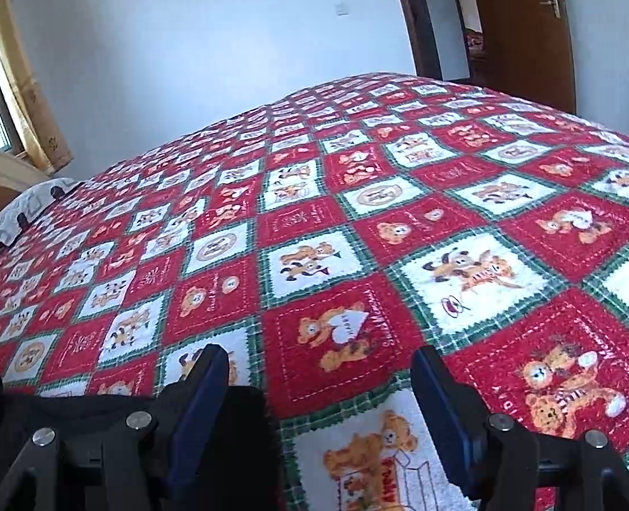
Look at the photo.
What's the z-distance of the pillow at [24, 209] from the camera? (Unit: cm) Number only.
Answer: 98.4
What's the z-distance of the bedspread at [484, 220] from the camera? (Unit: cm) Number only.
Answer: 25.5
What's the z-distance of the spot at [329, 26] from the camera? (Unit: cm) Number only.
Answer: 200.7
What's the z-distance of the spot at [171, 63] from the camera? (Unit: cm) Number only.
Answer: 195.5
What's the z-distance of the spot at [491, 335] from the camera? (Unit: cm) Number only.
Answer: 16.5
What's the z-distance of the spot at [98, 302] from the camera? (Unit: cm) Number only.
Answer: 38.0
